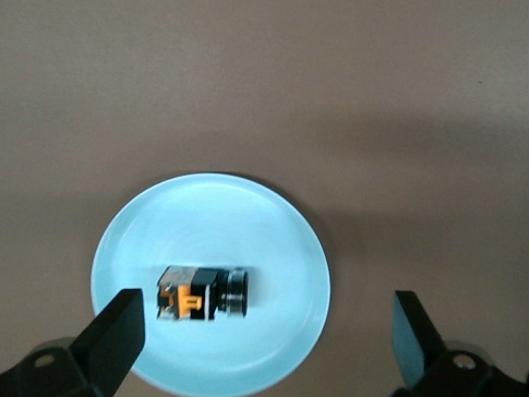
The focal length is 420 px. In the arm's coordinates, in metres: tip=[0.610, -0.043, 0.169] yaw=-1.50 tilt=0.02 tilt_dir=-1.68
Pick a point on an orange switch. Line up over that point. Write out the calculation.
Orange switch: pixel (203, 292)
Where the gripper would land: (277, 213)
Offset right in the picture ≈ -0.055 m
Offset up in the picture ≈ -0.052 m
Picture right, in the arm's axes = (cos(yaw), sin(yaw)) = (cos(-1.50), sin(-1.50)) = (0.071, -0.997)
Picture up, in the arm's axes = (-sin(yaw), cos(yaw)) = (0.997, 0.071)
Move = offset right × picture right + offset up × picture up = -0.055 × (0.071, -0.997) + (-0.052) × (0.997, 0.071) = (-0.056, 0.051) m
Goal = tip + move = (0.610, -0.043) + (-0.056, 0.051) = (0.554, 0.008) m
Distance to move = √((-0.056)² + 0.051²) = 0.076 m
Lined up already (within 0.02 m)? 0.076 ≥ 0.02, so no
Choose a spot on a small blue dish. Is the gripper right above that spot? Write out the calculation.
Small blue dish: pixel (216, 220)
Where the gripper would land: (277, 213)
Offset right in the picture ≈ -0.050 m
Offset up in the picture ≈ -0.006 m
Picture right, in the arm's axes = (cos(yaw), sin(yaw)) = (cos(-1.50), sin(-1.50)) = (0.071, -0.997)
Picture up, in the arm's axes = (-sin(yaw), cos(yaw)) = (0.997, 0.071)
Move = offset right × picture right + offset up × picture up = -0.050 × (0.071, -0.997) + (-0.006) × (0.997, 0.071) = (-0.010, 0.049) m
Goal = tip + move = (0.610, -0.043) + (-0.010, 0.049) = (0.600, 0.006) m
Distance to move = √((-0.010)² + 0.049²) = 0.050 m
Lined up (within 0.02 m)? 0.050 ≥ 0.02, so no
